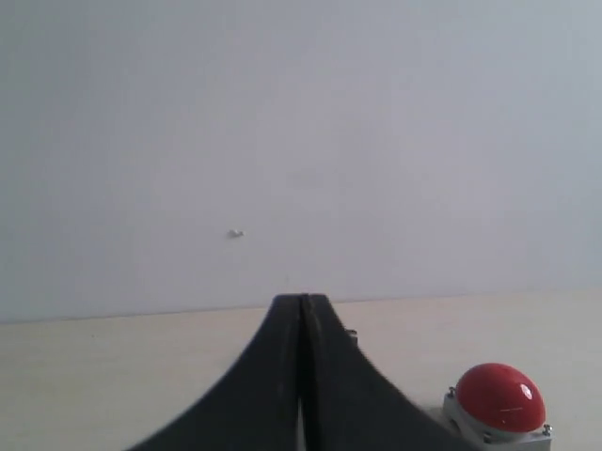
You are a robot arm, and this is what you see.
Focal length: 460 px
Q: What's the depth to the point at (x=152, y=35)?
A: I'd estimate 56.1 centimeters.
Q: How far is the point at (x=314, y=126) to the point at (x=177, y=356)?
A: Estimated: 35.8 centimeters.
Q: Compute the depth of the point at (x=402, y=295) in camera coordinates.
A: Roughly 80.9 centimeters.
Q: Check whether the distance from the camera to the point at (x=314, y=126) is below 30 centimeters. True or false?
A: false
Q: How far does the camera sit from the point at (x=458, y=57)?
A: It's 69.4 centimeters away.
